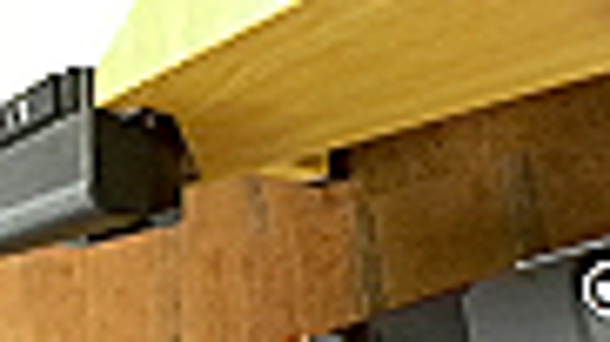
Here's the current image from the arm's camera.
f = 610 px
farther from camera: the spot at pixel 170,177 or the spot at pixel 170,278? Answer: the spot at pixel 170,278
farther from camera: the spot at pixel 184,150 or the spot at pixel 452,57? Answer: the spot at pixel 184,150
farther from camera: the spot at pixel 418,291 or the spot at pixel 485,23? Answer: the spot at pixel 418,291
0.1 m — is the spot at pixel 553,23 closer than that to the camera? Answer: no
